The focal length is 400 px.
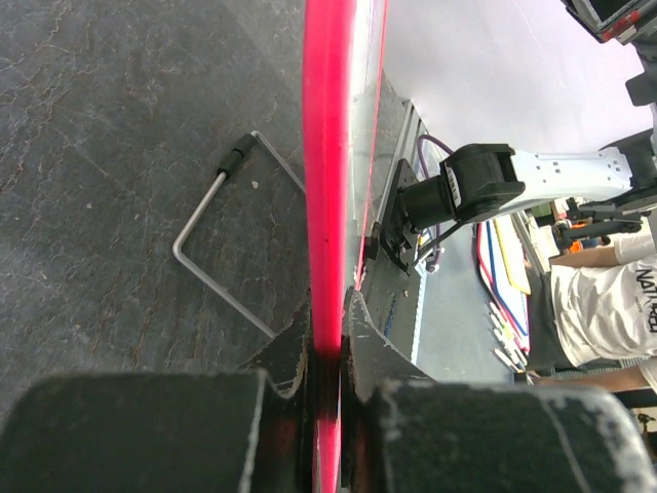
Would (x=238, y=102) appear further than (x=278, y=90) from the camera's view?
No

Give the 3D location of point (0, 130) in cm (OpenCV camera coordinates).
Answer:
(-15.8, -5.5, 18.9)

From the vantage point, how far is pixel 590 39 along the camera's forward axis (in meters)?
0.637

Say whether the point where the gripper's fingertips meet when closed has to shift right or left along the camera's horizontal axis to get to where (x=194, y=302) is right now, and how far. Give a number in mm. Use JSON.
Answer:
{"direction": "left", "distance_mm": 85}

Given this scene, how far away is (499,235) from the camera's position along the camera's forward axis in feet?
3.216

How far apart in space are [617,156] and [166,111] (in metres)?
0.548

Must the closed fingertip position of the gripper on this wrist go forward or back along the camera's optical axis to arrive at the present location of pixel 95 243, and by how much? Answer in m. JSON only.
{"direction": "forward", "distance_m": 0.061}

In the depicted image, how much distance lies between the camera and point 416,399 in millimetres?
33

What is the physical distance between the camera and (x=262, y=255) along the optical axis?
1.021ft

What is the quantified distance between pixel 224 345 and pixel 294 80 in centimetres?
29.7

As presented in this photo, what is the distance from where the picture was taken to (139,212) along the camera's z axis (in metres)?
0.236

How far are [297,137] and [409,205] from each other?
0.646ft

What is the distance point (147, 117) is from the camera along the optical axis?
25.9 cm

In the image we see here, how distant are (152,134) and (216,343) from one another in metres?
0.141

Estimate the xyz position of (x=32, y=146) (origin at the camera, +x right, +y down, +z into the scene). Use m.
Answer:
(-0.150, -0.050, 0.198)

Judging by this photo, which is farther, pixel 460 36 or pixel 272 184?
pixel 460 36

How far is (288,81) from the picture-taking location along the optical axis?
0.418 meters

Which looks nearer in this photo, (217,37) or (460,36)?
(217,37)

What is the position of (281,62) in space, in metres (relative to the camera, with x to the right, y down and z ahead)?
(-0.056, -0.194, 0.418)

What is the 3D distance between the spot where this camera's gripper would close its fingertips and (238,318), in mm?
144

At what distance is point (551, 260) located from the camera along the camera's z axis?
1463 millimetres

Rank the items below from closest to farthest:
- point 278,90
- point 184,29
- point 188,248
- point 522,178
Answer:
point 188,248 < point 184,29 < point 278,90 < point 522,178

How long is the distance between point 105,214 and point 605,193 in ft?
1.876

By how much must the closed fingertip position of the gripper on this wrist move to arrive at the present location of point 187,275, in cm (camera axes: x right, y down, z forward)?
(-9.0, -0.2, 10.2)

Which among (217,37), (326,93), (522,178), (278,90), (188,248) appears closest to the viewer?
(326,93)

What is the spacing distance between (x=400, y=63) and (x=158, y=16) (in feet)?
1.699

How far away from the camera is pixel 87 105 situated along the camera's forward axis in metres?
0.228
